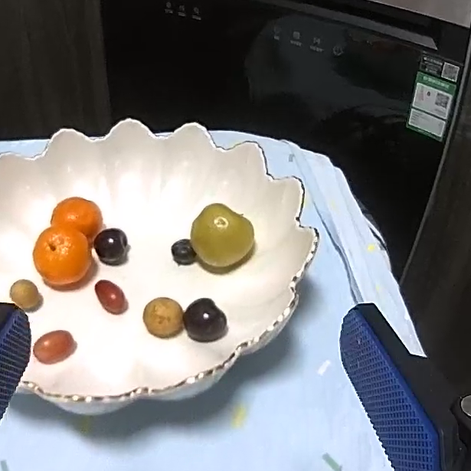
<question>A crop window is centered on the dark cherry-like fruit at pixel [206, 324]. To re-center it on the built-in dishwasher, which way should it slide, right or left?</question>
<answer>right</answer>
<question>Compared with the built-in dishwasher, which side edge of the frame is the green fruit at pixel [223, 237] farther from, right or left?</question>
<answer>right</answer>
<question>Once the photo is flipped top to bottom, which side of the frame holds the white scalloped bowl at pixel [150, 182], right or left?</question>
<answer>left</answer>
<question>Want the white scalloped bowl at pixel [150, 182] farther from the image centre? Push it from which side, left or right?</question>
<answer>right</answer>
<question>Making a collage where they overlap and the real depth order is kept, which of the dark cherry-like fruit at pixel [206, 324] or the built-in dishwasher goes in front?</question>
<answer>the dark cherry-like fruit</answer>
